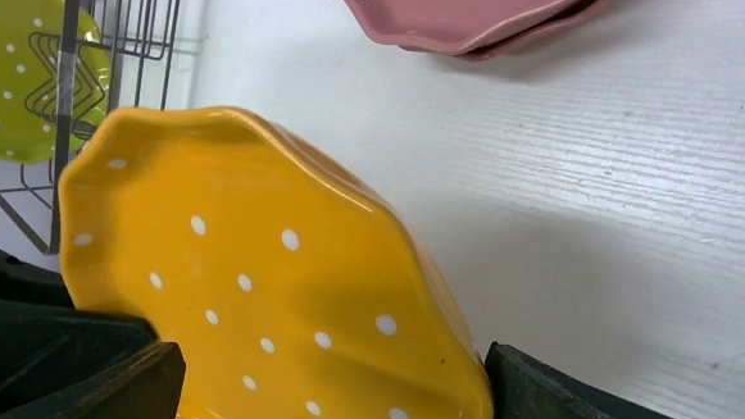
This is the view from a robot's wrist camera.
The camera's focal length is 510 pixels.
How far must you still advance to be level with the racked pink plate @ (450,14) in mm?
172 mm
left or right of the gripper, the racked pink plate @ (450,14)?
right
